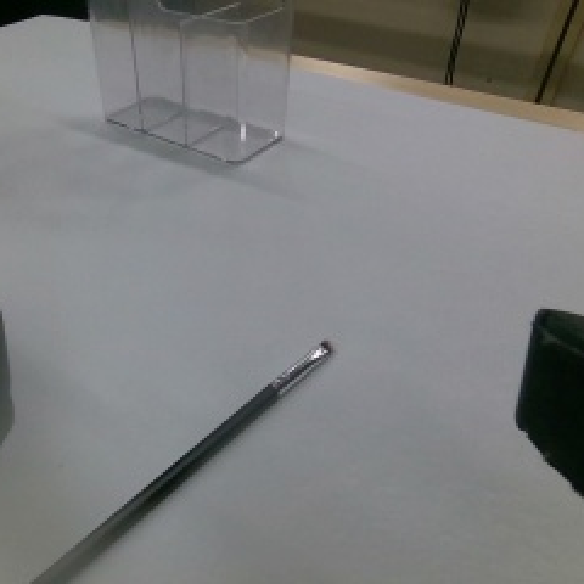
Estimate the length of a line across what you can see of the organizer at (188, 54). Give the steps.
Actual size ≈ 13.2 cm
Edge pixels: (100, 81), (288, 81)
Size in pixels = 288 - 100 = 188 px
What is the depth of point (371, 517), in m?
0.161
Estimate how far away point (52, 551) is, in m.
0.155
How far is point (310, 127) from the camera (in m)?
0.381
